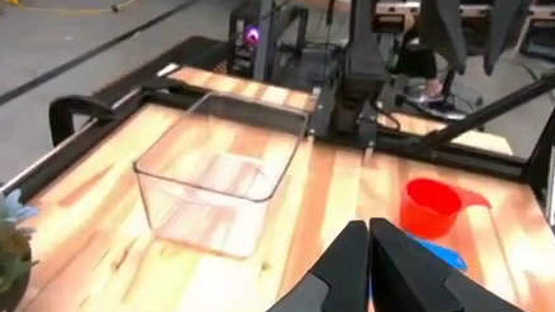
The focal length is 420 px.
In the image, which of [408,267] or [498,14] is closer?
[408,267]

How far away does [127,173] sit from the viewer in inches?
24.21

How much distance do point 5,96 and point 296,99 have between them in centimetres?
217.2

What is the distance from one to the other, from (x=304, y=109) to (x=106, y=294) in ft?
1.710

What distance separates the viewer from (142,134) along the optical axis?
704 mm

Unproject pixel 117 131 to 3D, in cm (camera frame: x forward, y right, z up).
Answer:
(70.4, -25.6, 4.0)

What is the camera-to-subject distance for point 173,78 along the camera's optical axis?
0.855 m

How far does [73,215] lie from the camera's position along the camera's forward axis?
53.4 cm

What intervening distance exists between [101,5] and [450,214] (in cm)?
406.5

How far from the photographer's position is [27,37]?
10.366ft

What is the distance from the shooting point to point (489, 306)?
0.187 ft

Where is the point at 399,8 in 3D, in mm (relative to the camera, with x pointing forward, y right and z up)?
(375, 113, 137)

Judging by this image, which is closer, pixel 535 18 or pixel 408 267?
pixel 408 267

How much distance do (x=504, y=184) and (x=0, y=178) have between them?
196.2cm

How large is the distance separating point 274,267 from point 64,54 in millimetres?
3007

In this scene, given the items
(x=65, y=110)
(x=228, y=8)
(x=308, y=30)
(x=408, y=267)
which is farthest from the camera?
(x=228, y=8)

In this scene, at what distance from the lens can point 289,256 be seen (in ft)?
1.681

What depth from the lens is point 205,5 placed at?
446.0 cm

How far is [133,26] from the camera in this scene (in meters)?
3.673

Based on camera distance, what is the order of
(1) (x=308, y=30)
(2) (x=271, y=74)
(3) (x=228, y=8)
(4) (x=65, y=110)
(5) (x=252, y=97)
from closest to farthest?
(4) (x=65, y=110)
(5) (x=252, y=97)
(2) (x=271, y=74)
(1) (x=308, y=30)
(3) (x=228, y=8)

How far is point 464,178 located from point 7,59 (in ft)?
9.884

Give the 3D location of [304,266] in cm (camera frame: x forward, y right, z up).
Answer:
(50.2, 3.4, -13.5)
